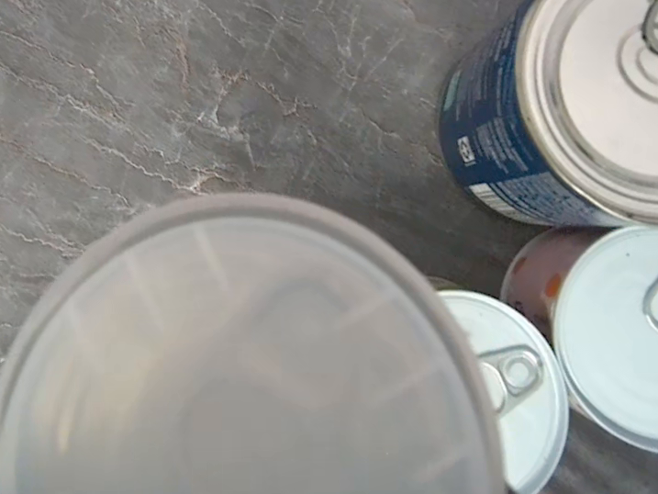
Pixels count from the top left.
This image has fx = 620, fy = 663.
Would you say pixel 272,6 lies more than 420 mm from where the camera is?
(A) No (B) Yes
A
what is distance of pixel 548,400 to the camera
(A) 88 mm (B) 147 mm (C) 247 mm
C
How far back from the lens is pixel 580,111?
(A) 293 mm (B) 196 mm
B
